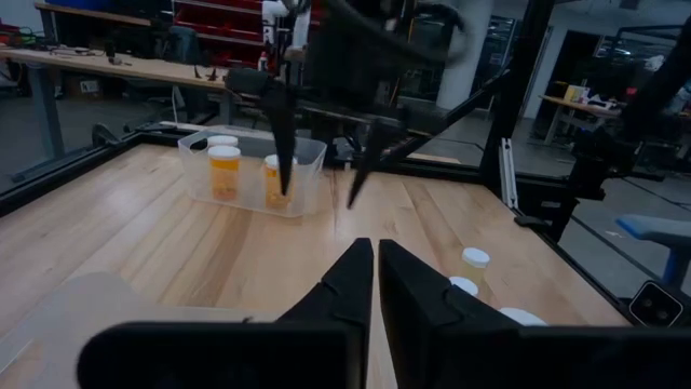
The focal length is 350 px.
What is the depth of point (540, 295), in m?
0.428
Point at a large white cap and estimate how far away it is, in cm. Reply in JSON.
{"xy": [476, 257], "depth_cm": 35.9}
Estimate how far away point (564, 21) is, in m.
4.438
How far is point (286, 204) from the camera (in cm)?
51.2
